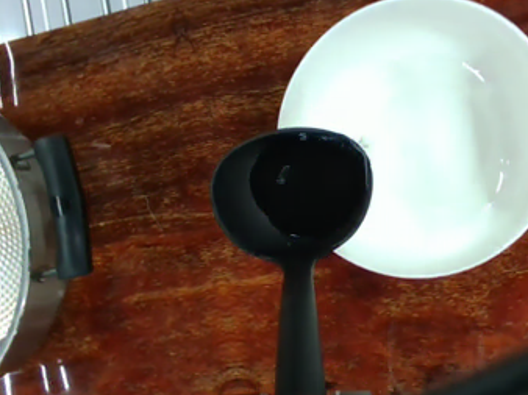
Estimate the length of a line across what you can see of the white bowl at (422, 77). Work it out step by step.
Physical size ~ 17.9 cm
Opposite edges: (371, 6), (488, 258)
Size in the image = sqrt((488 - 371)**2 + (258 - 6)**2) = 278 px
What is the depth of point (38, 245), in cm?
54.0
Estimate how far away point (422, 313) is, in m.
0.540
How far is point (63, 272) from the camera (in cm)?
51.5
